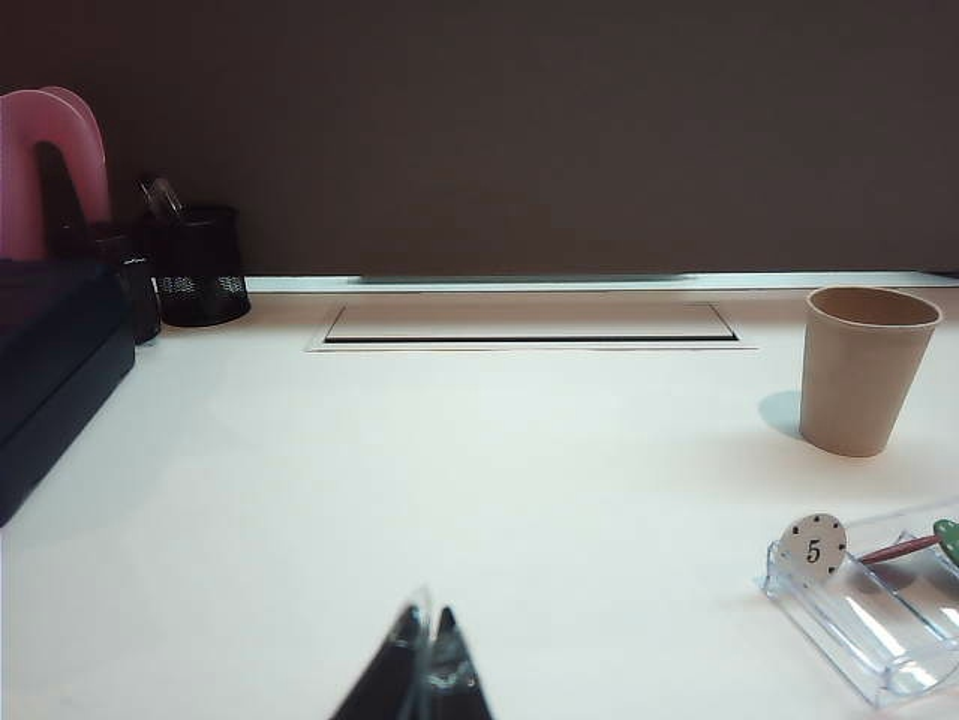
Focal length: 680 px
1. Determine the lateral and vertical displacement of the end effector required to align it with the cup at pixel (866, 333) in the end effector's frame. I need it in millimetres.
Move 222 mm right and 97 mm down.
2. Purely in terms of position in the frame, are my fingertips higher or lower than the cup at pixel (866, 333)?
In the frame, the fingertips appear lower than the cup at pixel (866, 333).
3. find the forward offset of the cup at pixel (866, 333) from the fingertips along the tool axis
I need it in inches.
Still 11.4 in.
